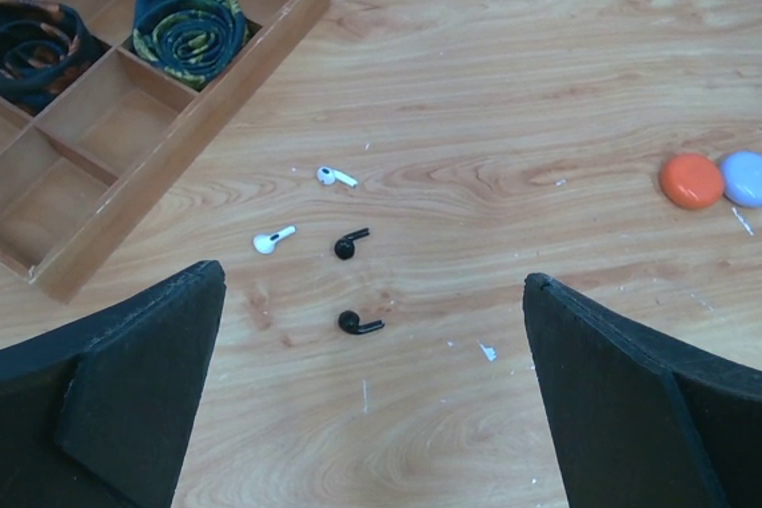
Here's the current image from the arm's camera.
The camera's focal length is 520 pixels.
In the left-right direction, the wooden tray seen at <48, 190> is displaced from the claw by 25.3 centimeters left.
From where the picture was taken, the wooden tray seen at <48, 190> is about 39.9 centimeters away.
